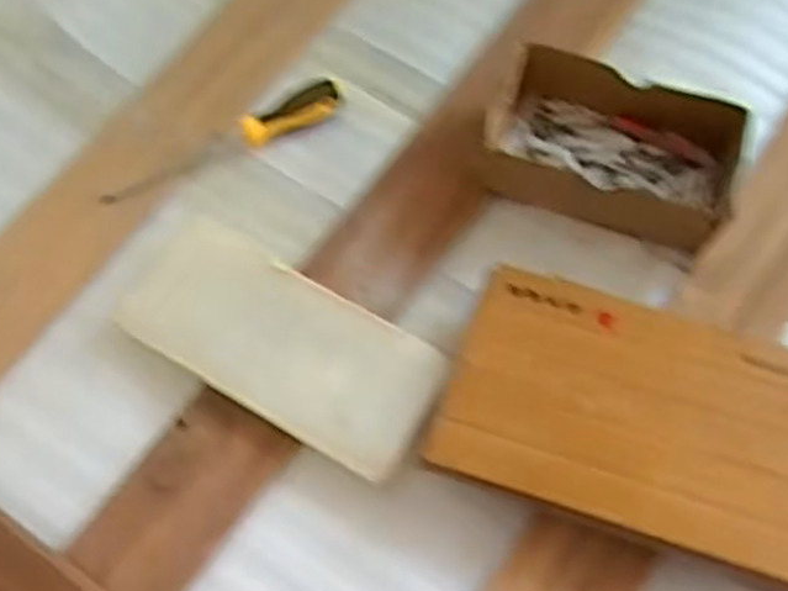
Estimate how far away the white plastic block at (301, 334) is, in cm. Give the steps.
Edges: (149, 269), (420, 427)
True span ~ 22.5 cm
Apparent span = sqrt((420 - 149)**2 + (427 - 269)**2) = 314 px
Focal length ~ 880 px
Depth = focal length * true span / apparent span = 880 * 22.5 / 314 = 63.1 cm
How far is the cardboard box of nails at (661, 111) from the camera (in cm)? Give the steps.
Edges: (488, 109), (731, 185)
True span ~ 19.2 cm
Apparent span = sqrt((731 - 488)**2 + (185 - 109)**2) = 255 px
Depth = focal length * true span / apparent span = 880 * 19.2 / 255 = 66.3 cm
